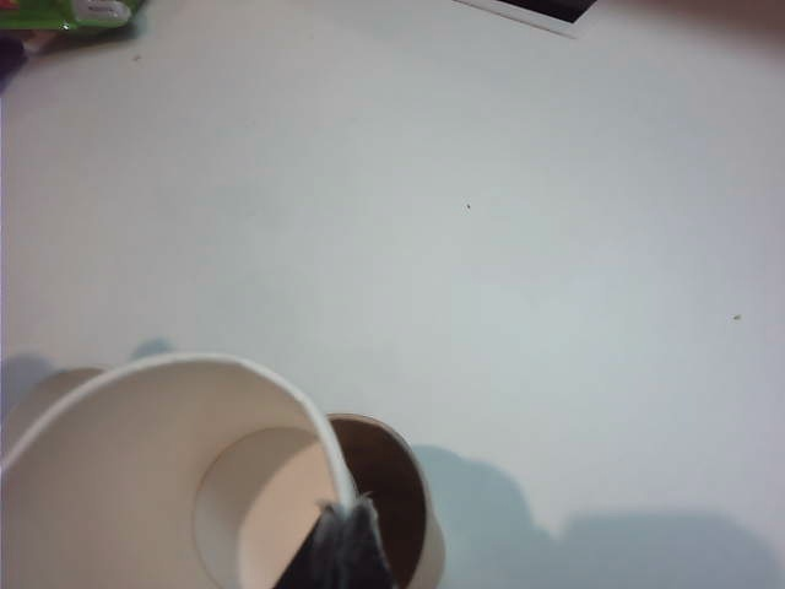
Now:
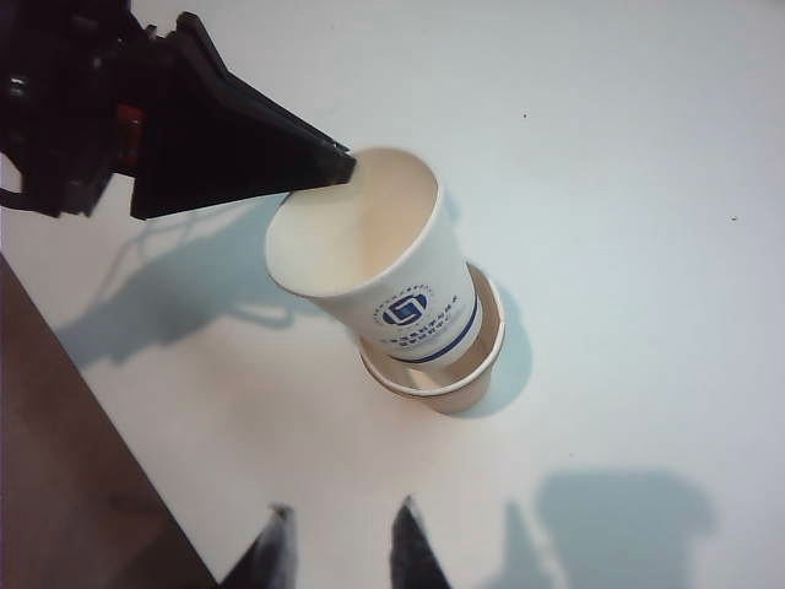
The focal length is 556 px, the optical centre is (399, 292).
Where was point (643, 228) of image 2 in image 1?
[620, 346]
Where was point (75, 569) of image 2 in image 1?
out of view
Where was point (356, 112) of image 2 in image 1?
[273, 221]
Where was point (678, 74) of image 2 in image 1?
[642, 153]
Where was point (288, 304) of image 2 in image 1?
hidden
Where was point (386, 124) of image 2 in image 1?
[307, 233]
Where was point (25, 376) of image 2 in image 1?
out of view
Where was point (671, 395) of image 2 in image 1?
out of view
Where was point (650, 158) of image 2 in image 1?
[619, 256]
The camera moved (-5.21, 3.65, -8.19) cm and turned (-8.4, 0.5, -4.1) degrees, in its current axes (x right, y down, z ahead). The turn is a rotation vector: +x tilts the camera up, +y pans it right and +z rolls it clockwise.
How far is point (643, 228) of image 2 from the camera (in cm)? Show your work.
In image 1: (620, 346)
Lens distortion: small
Corrected for the turn = (620, 346) rotated by (8.4, -0.5, 4.1) degrees = (612, 280)
Shift in y = 280 − 228 = 52 px
Pixels from centre = 280 − 292 = -12 px
Depth = (focal length × move down − pixels from centre × move ahead) / shift = (556 × 3.65 − (-12) × (-8.19)) / 52 = (2029.4 − 98.28) / 52 = 1931.12 / 52 = 37.1 cm
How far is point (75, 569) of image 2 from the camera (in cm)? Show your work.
In image 1: out of view, so can't triangulate
Depth ≈ 112.1 cm
